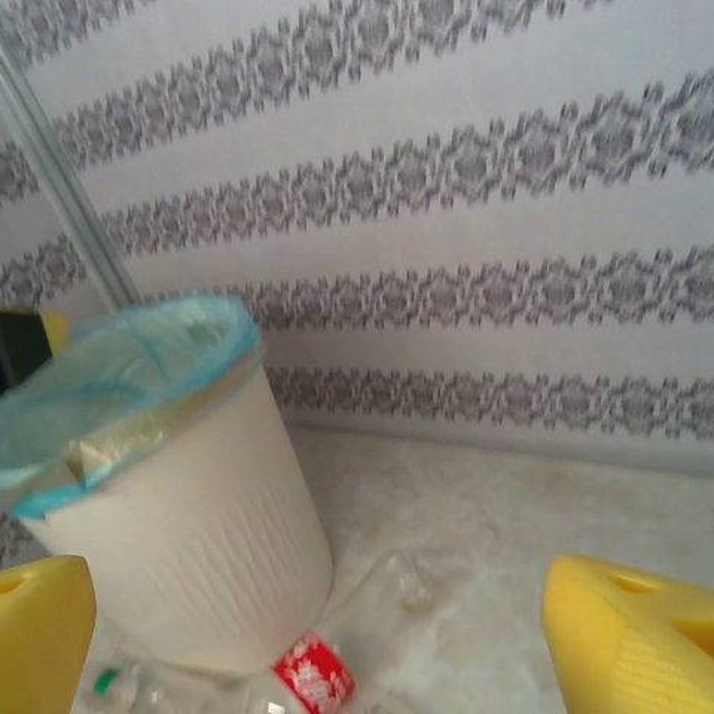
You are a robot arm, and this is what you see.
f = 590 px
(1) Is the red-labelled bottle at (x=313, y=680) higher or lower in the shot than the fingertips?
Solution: Lower.
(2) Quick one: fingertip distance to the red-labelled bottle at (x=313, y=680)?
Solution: 43.4 centimetres.
